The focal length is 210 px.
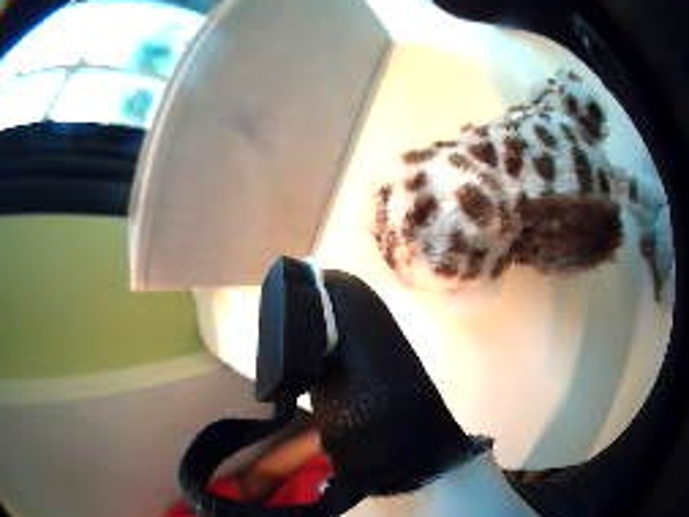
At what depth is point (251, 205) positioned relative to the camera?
0.146m

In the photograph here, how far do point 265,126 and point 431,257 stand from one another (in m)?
0.132

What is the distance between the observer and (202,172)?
0.106 m

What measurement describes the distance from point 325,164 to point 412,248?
0.130m

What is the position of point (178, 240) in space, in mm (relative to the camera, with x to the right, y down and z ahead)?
(-109, -12, 111)

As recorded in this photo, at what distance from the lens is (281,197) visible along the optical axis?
16.4 cm

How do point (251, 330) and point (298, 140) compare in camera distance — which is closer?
point (298, 140)

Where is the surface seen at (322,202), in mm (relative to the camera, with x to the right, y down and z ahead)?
(-20, -55, 206)

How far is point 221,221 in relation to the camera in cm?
13.2

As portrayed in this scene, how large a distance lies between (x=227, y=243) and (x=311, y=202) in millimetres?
88

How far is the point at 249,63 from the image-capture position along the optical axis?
9.3 cm

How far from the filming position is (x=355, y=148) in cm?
20.1

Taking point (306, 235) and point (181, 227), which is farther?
point (306, 235)

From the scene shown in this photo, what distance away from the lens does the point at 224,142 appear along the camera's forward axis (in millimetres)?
108

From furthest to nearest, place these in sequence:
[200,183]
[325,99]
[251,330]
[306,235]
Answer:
[251,330]
[306,235]
[325,99]
[200,183]

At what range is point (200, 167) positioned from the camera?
10.3 cm

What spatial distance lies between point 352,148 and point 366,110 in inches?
1.71

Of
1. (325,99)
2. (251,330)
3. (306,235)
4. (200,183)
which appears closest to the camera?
(200,183)

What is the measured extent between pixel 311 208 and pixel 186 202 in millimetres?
115

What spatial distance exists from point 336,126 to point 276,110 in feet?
0.213

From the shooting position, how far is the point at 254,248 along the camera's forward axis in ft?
0.545

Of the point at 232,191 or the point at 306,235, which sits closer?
the point at 232,191

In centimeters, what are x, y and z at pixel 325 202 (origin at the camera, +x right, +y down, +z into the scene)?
(-1.7, -5.6, 20.9)
